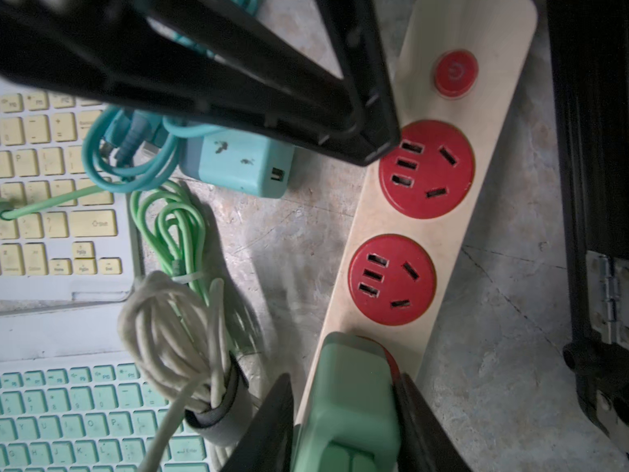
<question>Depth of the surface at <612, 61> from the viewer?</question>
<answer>8.6 cm</answer>
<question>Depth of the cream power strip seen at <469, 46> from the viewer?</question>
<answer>10.2 cm</answer>
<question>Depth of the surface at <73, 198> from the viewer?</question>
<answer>17.2 cm</answer>
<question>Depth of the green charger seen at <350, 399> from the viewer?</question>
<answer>7.7 cm</answer>
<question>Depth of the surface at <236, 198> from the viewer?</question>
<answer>15.7 cm</answer>
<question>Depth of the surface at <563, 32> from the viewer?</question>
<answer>10.7 cm</answer>
